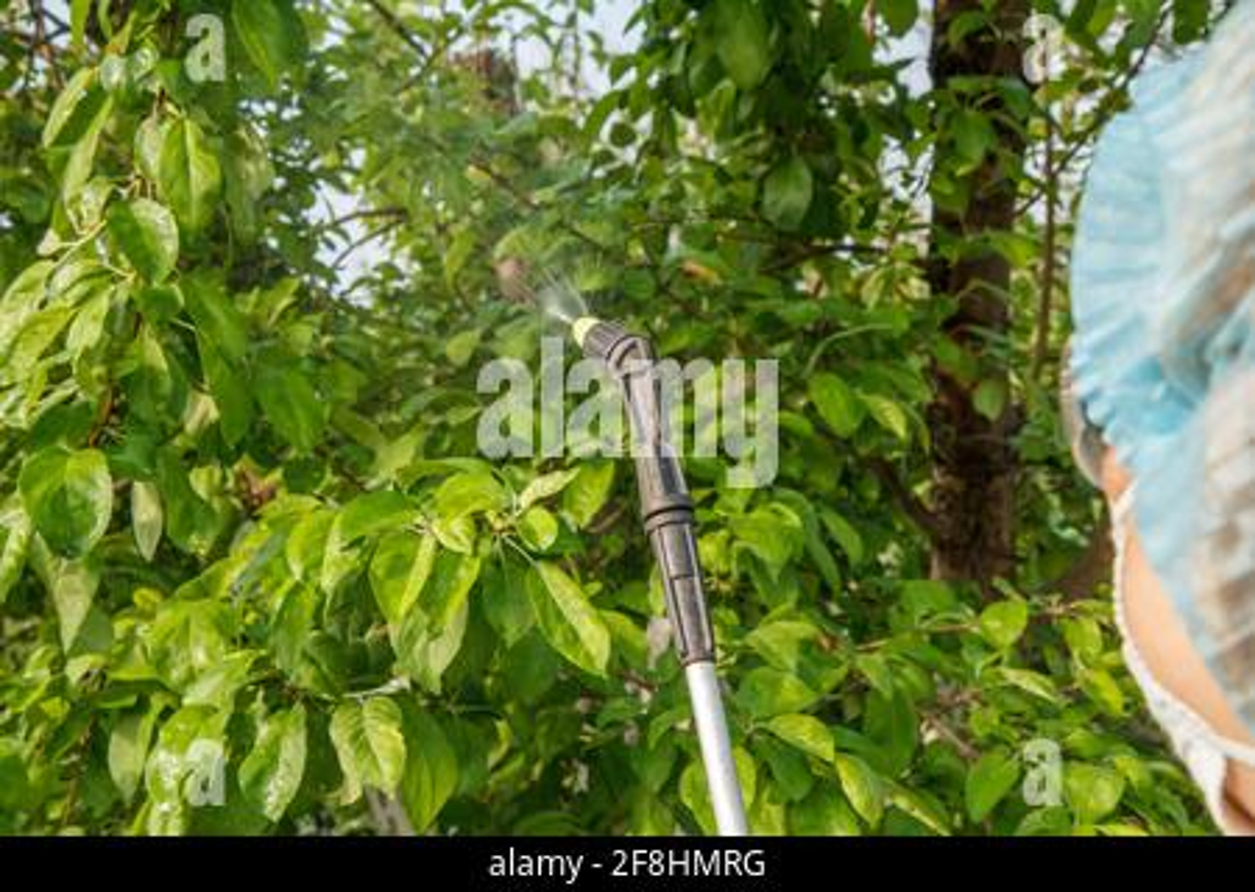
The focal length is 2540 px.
In terms of distance to the camera, which is greater: the spray wand at column 673, row 553 or the green leaf at column 277, row 762?
green leaf
